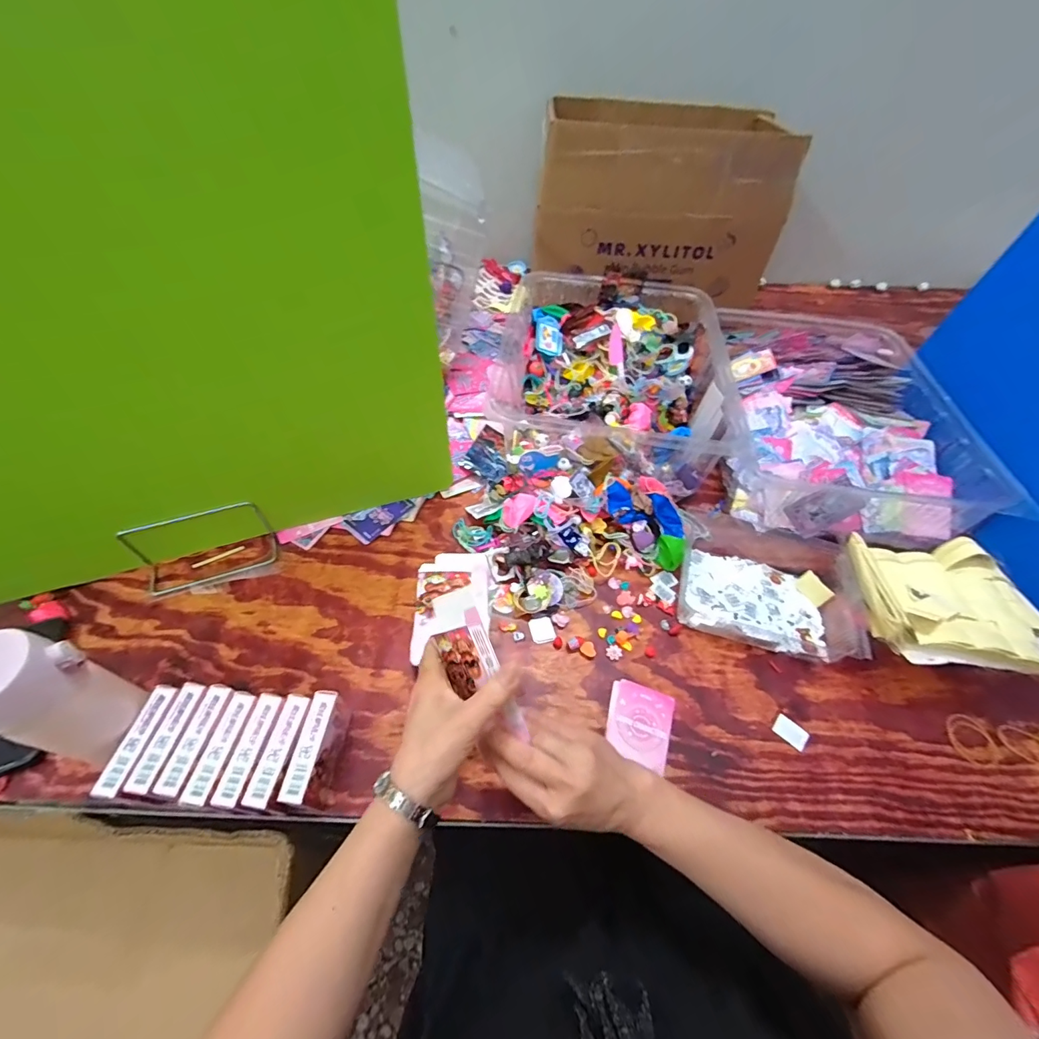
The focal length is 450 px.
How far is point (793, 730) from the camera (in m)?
0.49
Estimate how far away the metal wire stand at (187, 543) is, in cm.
56.8
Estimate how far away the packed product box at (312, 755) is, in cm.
44.0
